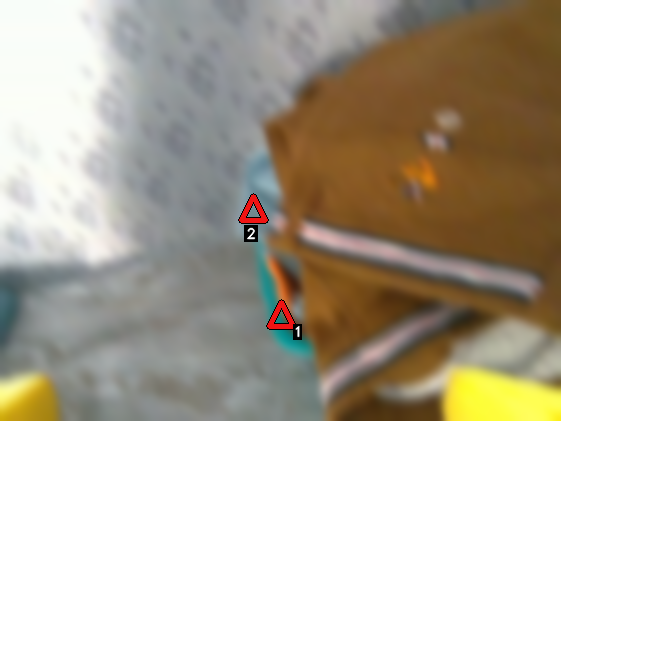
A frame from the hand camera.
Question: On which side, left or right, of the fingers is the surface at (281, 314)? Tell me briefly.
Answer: Pretty sure it's right.

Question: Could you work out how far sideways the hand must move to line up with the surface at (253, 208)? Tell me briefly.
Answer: From here, 0.8 cm right.

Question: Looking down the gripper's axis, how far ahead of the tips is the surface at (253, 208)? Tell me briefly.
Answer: 31.8 cm or so.

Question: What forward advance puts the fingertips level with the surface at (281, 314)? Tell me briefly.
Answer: The surface at (281, 314) is 21.9 cm ahead.

